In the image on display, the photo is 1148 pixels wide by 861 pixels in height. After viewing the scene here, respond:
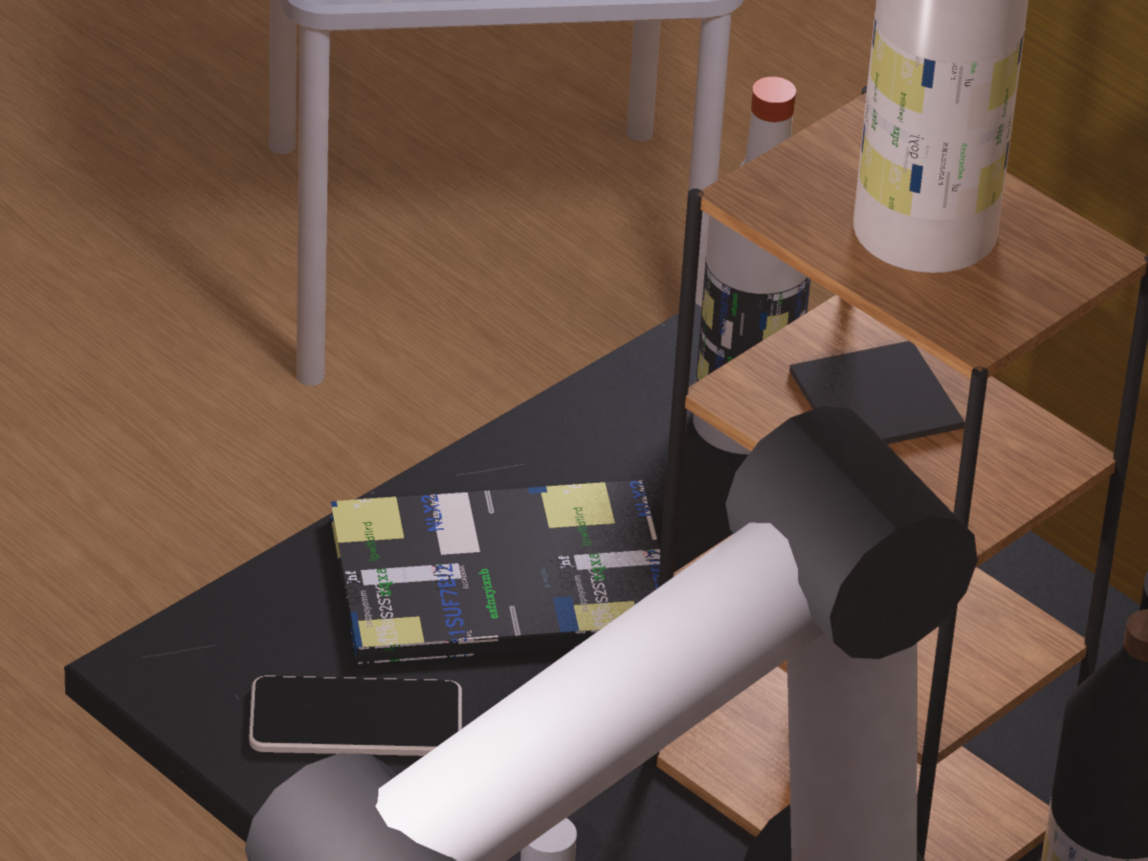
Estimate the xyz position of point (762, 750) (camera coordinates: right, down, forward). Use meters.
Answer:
(0.128, 0.216, 3.231)

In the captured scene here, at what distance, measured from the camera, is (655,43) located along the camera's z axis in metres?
4.986

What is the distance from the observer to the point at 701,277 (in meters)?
4.703

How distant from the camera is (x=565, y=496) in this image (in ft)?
11.198

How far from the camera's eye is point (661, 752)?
322.5 cm

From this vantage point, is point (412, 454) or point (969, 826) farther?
point (412, 454)

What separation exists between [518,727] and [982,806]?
650mm

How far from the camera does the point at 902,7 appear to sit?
2.759m

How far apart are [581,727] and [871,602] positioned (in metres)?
0.173

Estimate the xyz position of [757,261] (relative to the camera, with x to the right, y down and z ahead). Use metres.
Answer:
(0.129, -0.119, 3.364)

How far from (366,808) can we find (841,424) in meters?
0.338

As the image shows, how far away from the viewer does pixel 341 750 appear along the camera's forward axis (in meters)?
3.220

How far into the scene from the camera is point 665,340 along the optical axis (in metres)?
3.576

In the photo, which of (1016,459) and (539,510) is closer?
(1016,459)

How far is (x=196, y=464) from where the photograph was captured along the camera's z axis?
4.634 m

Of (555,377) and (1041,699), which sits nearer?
(1041,699)

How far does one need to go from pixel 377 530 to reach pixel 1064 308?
27.42 inches

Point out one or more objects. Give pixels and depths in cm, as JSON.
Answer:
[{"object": "tile", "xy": [881, 390], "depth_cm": 302.1}, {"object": "phone", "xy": [353, 715], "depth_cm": 324.1}]
